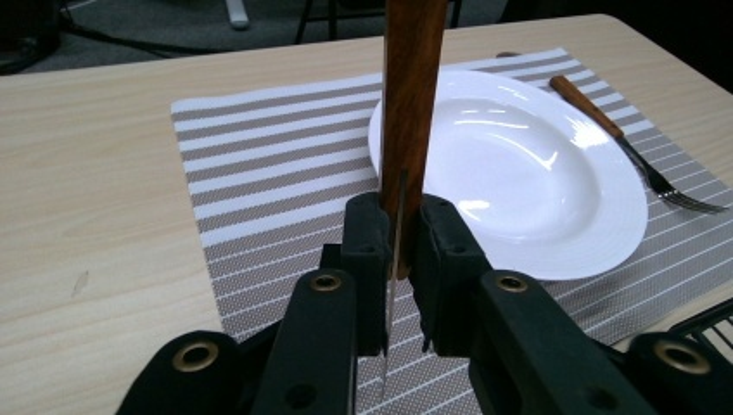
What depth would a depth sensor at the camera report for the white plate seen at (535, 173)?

Around 0.311m

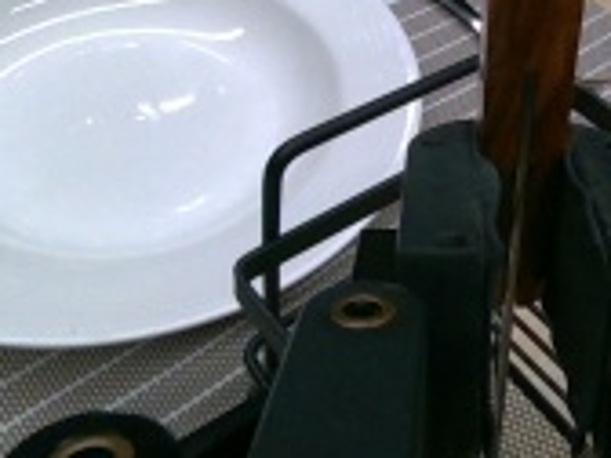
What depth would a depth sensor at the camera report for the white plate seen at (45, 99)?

Around 0.312m

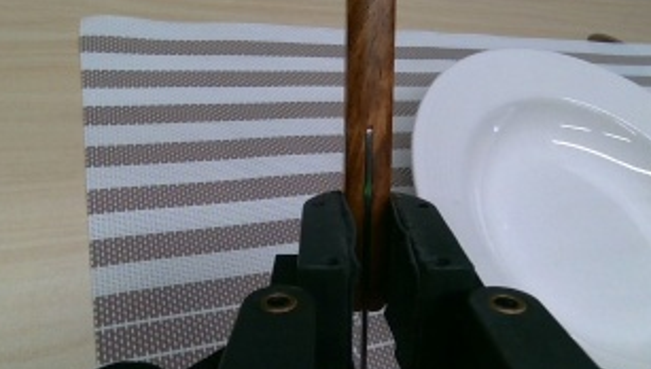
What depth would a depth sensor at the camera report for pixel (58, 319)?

Around 0.155m

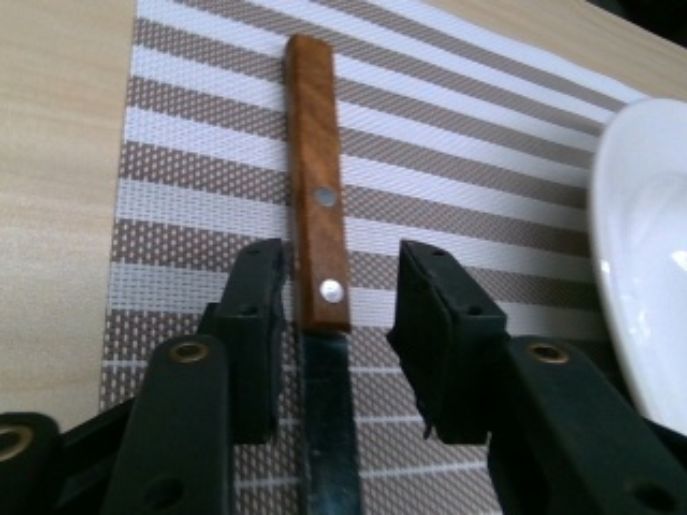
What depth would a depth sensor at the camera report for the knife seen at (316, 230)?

Around 0.107m

